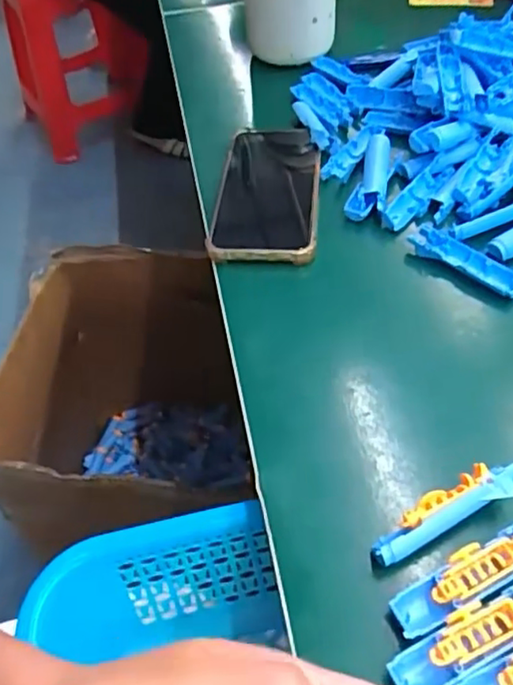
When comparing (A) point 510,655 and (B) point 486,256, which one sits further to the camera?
(B) point 486,256

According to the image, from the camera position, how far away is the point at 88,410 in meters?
1.112

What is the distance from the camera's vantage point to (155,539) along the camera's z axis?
340 mm

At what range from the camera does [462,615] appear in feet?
0.845

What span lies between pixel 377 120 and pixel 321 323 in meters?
0.224

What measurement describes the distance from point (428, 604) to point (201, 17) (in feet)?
2.067

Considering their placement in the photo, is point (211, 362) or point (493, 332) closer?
point (493, 332)

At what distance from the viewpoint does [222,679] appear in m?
0.186

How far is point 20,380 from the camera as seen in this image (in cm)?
106.4

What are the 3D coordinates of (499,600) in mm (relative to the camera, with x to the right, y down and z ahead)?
(101, 107, 261)

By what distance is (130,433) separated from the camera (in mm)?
1107

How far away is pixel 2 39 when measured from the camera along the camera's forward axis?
2103 millimetres

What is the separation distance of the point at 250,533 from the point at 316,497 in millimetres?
53

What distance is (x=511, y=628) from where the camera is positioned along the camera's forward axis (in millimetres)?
254

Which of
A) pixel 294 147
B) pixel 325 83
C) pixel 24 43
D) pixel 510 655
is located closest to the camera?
pixel 510 655

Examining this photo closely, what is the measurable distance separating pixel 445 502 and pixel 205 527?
12.9cm

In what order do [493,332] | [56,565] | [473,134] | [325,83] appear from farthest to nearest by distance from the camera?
[325,83] > [473,134] > [493,332] > [56,565]

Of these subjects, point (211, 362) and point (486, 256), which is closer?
point (486, 256)

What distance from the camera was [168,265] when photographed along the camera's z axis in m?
0.858

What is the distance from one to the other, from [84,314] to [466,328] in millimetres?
707

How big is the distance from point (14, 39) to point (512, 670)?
2140mm

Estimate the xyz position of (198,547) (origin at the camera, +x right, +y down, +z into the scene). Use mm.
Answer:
(-32, 114, 351)

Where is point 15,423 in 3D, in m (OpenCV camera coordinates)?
(-0.431, 0.145, 1.120)
